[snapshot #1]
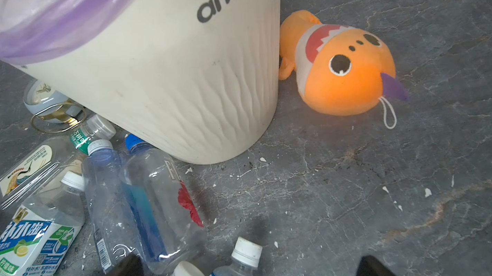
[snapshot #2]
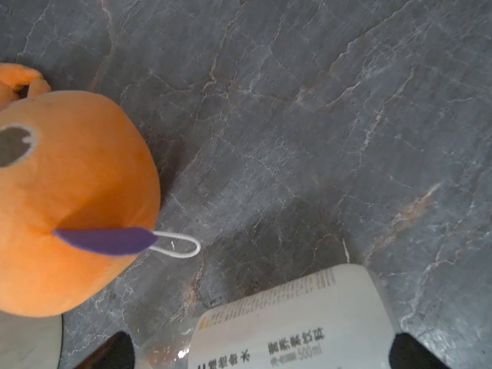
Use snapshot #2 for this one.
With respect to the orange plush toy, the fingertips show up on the right side of the frame.
